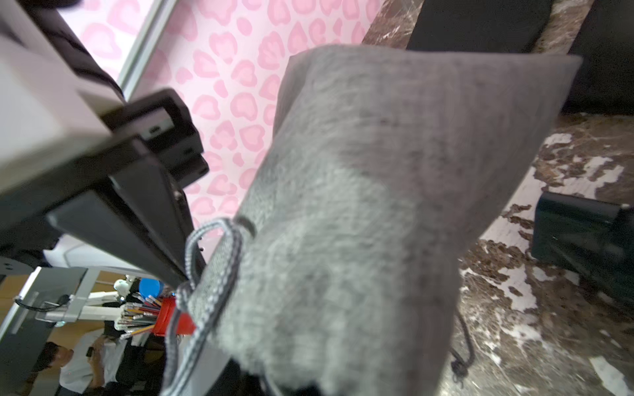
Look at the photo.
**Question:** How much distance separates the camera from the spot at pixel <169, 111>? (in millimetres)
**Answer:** Approximately 123 mm

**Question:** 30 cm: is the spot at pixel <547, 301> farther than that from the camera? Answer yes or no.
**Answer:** No

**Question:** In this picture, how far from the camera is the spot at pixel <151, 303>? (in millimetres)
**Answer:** Approximately 617 mm

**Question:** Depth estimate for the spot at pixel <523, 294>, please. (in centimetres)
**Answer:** Approximately 20.9 cm

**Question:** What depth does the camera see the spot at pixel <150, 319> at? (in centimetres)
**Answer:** Approximately 61.4 cm

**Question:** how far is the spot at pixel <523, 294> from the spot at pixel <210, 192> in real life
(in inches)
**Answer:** Approximately 26.5 in

